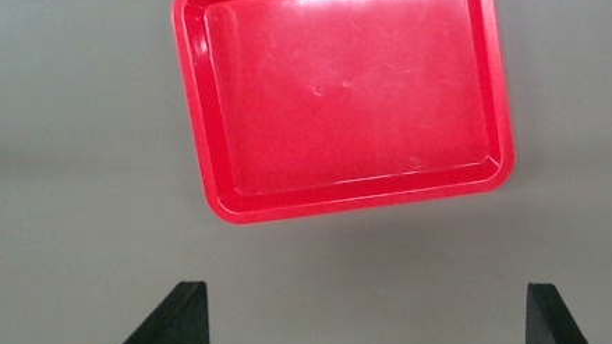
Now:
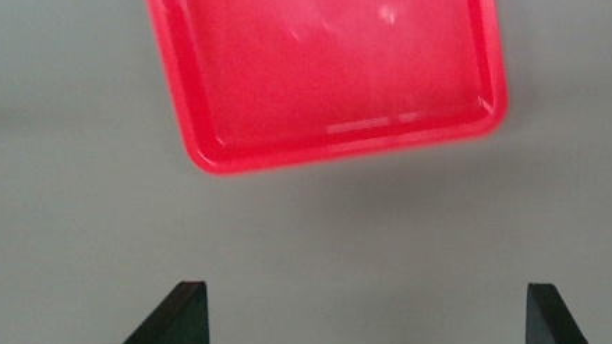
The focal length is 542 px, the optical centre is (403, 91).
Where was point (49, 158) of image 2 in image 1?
[74, 203]
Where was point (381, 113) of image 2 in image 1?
[393, 167]
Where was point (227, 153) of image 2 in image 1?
[245, 202]
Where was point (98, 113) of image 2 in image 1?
[124, 161]
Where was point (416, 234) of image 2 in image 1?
[424, 287]
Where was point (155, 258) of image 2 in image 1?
hidden
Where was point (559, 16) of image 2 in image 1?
[562, 78]
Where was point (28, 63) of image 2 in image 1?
[62, 112]
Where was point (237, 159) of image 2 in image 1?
[255, 208]
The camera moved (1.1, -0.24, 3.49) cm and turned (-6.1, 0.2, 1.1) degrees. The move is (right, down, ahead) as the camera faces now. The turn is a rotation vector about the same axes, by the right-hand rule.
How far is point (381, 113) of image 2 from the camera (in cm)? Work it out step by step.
Match in image 1: (393, 167)
Lens distortion: small
With the camera's turn undone = (393, 167) rotated by (6.1, -0.2, -1.1) degrees = (392, 109)
Shift in x = 392 - 381 = 11 px
Pixels from centre = 392 - 403 = -11 px
Depth = (focal length * move right - pixels from centre * move ahead) / shift = (542 * 1.1 - (-11) * 3.49) / 11 = (596.2 - (-38.39)) / 11 = 634.59 / 11 = 57.7 cm
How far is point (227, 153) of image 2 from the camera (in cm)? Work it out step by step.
Match in image 1: (245, 202)
Lens distortion: small
With the camera's turn undone = (245, 202) rotated by (6.1, -0.2, -1.1) degrees = (247, 146)
Shift in x = 247 - 227 = 20 px
Pixels from centre = 247 - 403 = -156 px
Depth = (focal length * move right - pixels from centre * move ahead) / shift = (542 * 1.1 - (-156) * 3.49) / 20 = (596.2 - (-544.44)) / 20 = 1140.64 / 20 = 57.0 cm
